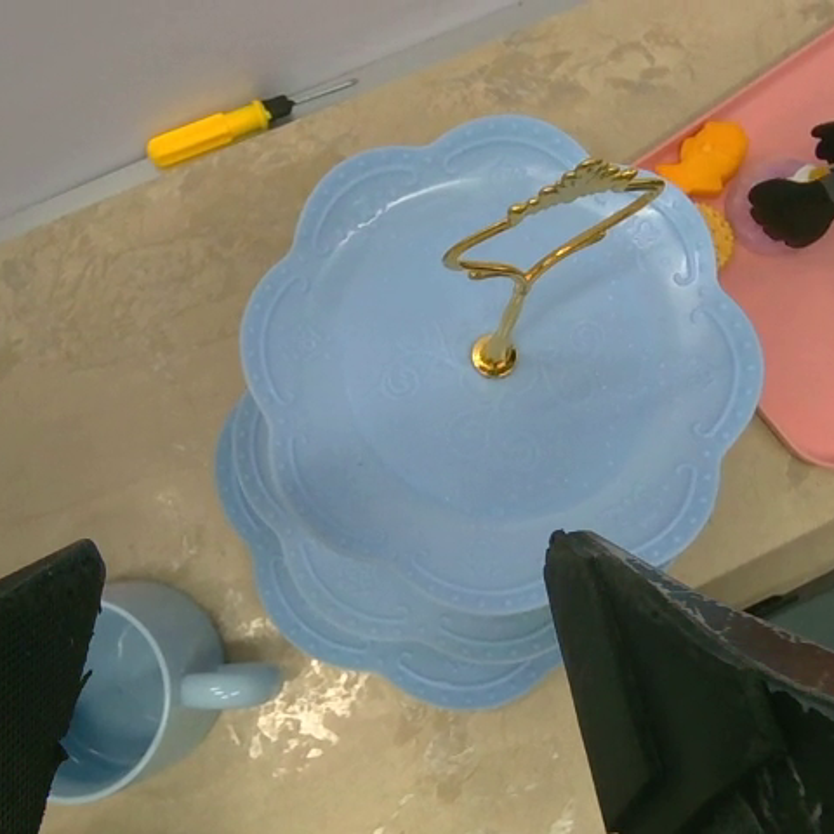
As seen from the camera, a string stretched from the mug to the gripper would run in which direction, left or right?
Right.
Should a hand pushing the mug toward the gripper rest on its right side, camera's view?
No.
